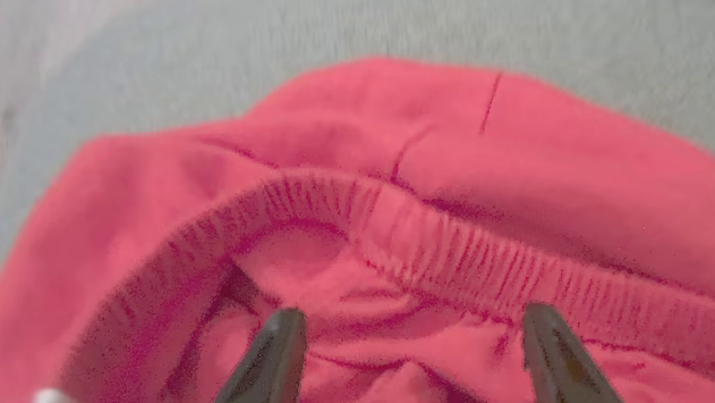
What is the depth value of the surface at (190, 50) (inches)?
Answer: Its depth is about 10.6 in.
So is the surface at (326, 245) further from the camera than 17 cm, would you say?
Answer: No.
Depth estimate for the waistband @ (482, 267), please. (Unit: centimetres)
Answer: It's roughly 10.5 cm from the lens.
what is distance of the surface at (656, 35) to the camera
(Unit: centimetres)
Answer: I'd say 19.6 cm.
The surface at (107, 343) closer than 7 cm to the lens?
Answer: No.
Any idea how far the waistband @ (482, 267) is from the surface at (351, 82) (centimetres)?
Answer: Around 5.9 cm, point to point.
